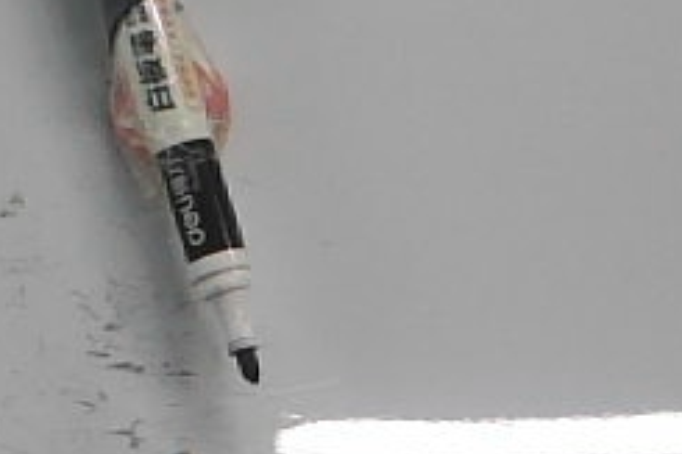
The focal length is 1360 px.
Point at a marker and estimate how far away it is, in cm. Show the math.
Location: (171, 93)
Edge pixels: (114, 126), (225, 99)
Size in pixels = √((225 − 114)² + (126 − 99)²) = 114 px
Actual size ≈ 2.8 cm
Distance from the camera = focal length × actual size / size in pixels = 1360 × 2.8 / 114 = 33.4 cm
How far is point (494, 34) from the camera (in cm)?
35.1
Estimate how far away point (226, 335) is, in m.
0.32
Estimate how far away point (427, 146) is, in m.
0.35
